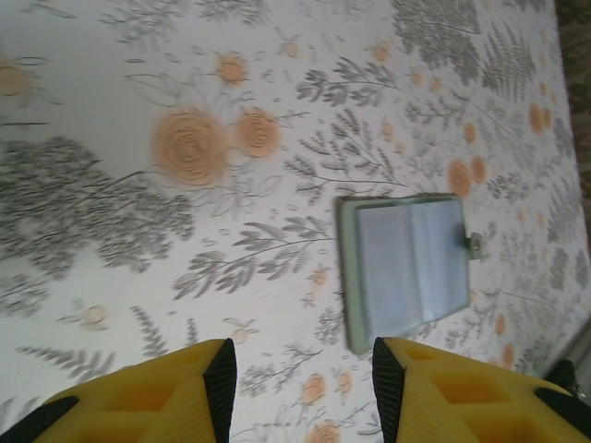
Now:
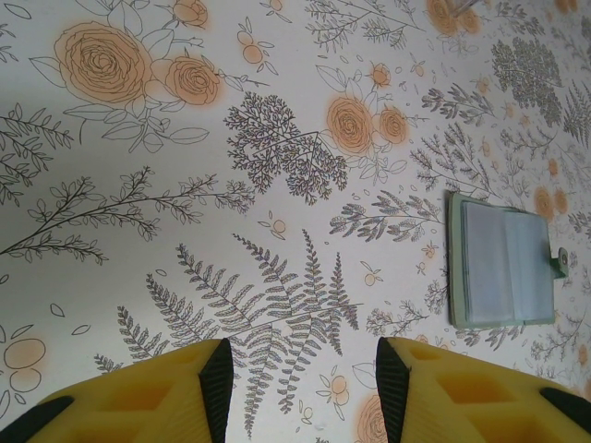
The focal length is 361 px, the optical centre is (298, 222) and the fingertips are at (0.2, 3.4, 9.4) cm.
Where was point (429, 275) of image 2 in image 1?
[320, 304]
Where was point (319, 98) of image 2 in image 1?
[137, 123]
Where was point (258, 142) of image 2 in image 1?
[40, 212]
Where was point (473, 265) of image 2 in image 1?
[371, 281]
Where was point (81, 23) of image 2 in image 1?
out of view
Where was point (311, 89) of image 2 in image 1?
[123, 114]
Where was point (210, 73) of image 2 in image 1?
out of view
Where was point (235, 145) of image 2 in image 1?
[2, 225]
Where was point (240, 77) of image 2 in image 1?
out of view
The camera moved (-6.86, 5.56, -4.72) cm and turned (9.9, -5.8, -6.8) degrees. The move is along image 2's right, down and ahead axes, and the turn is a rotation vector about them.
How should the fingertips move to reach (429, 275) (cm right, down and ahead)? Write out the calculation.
Match in image 1: (320, 304)
Lens distortion: small
Corrected for the turn = (320, 304) rotated by (-9.9, 5.8, 6.8) degrees = (345, 379)
Disparity in y = 379 - 275 = 104 px
Pixels from centre = 379 - 222 = 157 px
Depth = (focal length · move down - pixels from centre · move ahead) / disparity = (361 · 5.56 - 157 · (-4.72)) / 104 = (2007.16 - (-741.04)) / 104 = 2748.2 / 104 = 26.4 cm
Right of the camera = (x - centre x) · depth / focal length = (429 - 298) · 26.4 / 361 = 9.6 cm
Down from the camera = (y - centre y) · depth / focal length = (275 - 222) · 26.4 / 361 = 3.9 cm
Offset = (right, down, depth) - fingertips = (9.6, 3.9, 26.4) - (0.2, 3.4, 9.4) = (9.4, 0.5, 17.0) cm
Is that point where the fingertips would close? no
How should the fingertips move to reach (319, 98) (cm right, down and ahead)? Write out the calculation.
Match in image 1: (137, 123)
Lens distortion: small
Corrected for the turn = (137, 123) rotated by (-9.9, 5.8, 6.8) degrees = (192, 175)
Disparity in x = 192 - 319 = -127 px
Pixels from centre = 192 - 298 = -106 px
Depth = (focal length · move right - pixels from centre · move ahead) / disparity = (361 · (-6.86) - (-106) · (-4.72)) / (-127) = (-2476.46 - 500.32) / (-127) = -2976.78 / (-127) = 23.4 cm
Right of the camera = (x - centre x) · depth / focal length = (319 - 298) · 23.4 / 361 = 1.4 cm
Down from the camera = (y - centre y) · depth / focal length = (98 - 222) · 23.4 / 361 = -8.0 cm
Offset = (right, down, depth) - fingertips = (1.4, -8.0, 23.4) - (0.2, 3.4, 9.4) = (1.2, -11.4, 14.0) cm
Is that point where the fingertips would close? no
